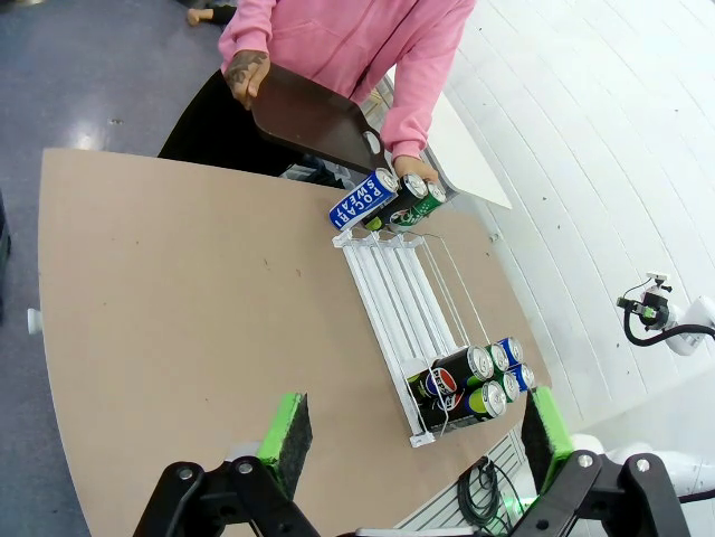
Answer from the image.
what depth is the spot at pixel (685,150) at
Roughly 1.39 m from the viewpoint.
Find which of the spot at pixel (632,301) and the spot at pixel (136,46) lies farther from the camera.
Farther: the spot at pixel (136,46)
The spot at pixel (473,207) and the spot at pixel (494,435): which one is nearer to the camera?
The nearer one is the spot at pixel (494,435).
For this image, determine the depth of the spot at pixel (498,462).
That's 1.00 m.
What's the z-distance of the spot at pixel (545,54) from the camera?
That's 1.86 m.
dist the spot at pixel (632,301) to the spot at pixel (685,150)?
Just about 1.19 m.
